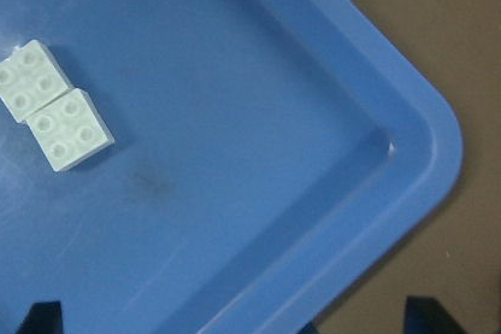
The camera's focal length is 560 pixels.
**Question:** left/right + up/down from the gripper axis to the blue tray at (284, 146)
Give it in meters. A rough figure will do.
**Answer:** Right: 0.04 m, up: 0.02 m

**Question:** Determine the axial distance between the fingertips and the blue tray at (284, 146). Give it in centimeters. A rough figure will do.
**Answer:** About 14 cm

